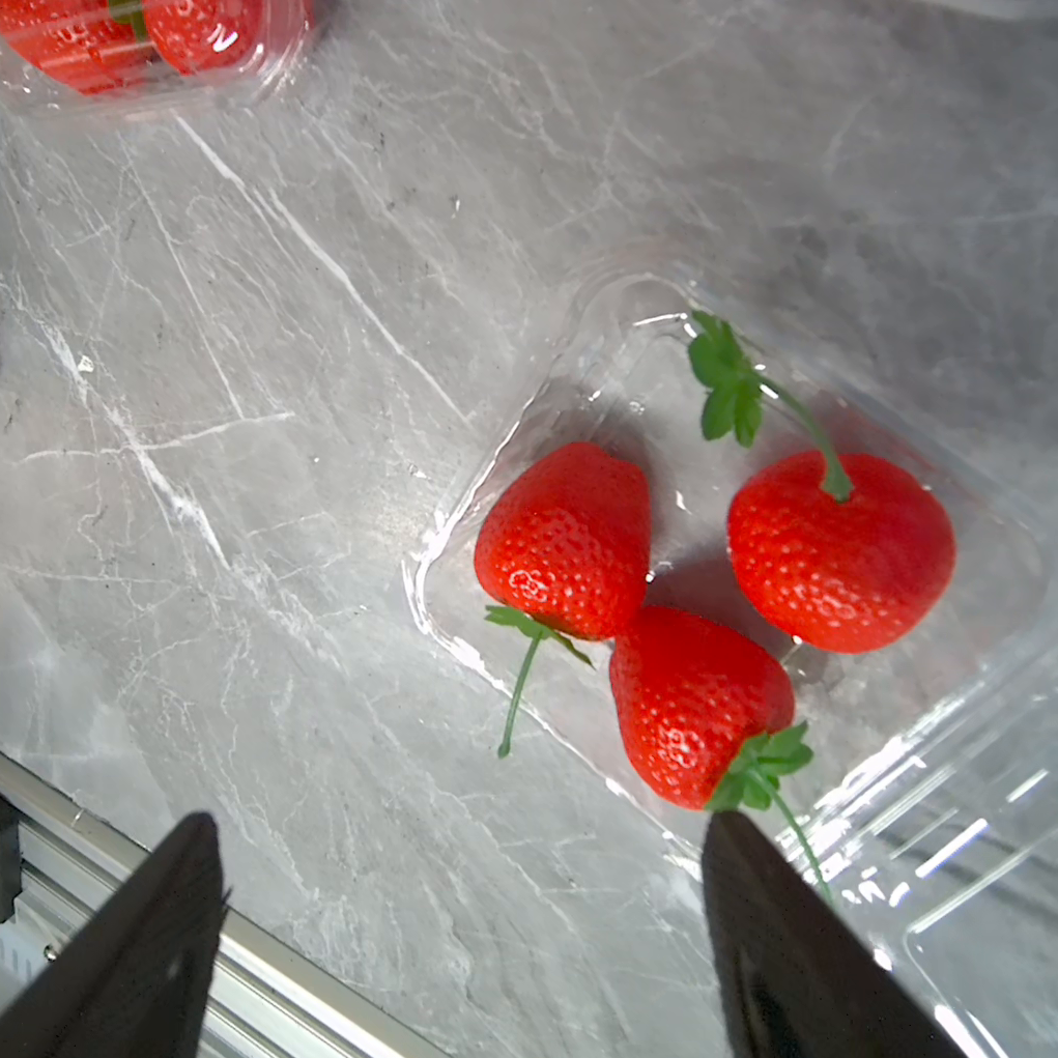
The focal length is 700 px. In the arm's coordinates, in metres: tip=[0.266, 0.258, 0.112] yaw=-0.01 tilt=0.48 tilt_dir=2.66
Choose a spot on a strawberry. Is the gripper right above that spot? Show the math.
Strawberry: at (563, 539)
Going straight down, the gripper lands at: (599, 622)
Gap right in the picture ~ -0.009 m
Gap up in the picture ~ 0.017 m
Picture right, in the arm's axes = (cos(yaw), sin(yaw)) = (cos(-0.01), sin(-0.01)) = (1.000, -0.010)
Picture up, in the arm's axes = (-sin(yaw), cos(yaw)) = (0.010, 1.000)
Move = gap right * picture right + gap up * picture up = -0.009 * (1.000, -0.010) + 0.017 * (0.010, 1.000) = (-0.009, 0.017) m
Goal = tip + move = (0.266, 0.258) + (-0.009, 0.017) = (0.257, 0.275) m
Distance to move = sqrt((-0.009)**2 + 0.017**2) = 0.019 m
Lined up (within 0.02 m)? 0.019 < 0.02, so yes
